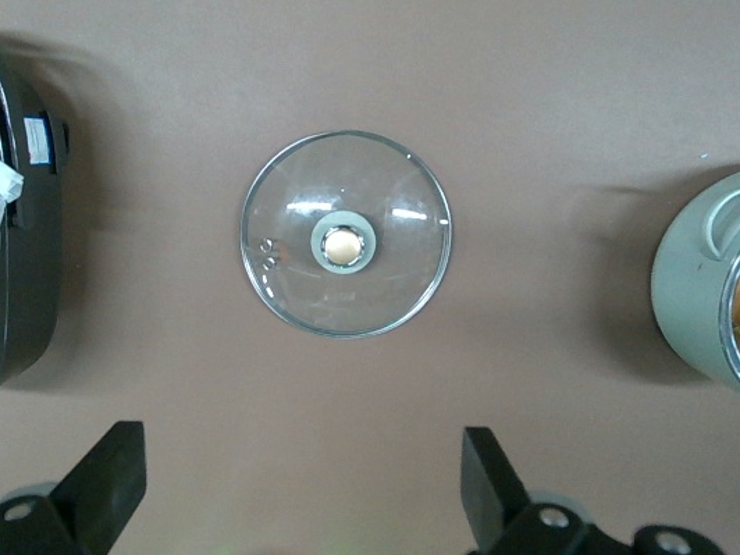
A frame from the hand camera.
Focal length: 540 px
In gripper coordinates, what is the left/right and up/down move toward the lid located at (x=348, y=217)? Move the gripper 21 mm to the right and 62 mm up.
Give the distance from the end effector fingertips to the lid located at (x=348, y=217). I'd put it at 431 mm.
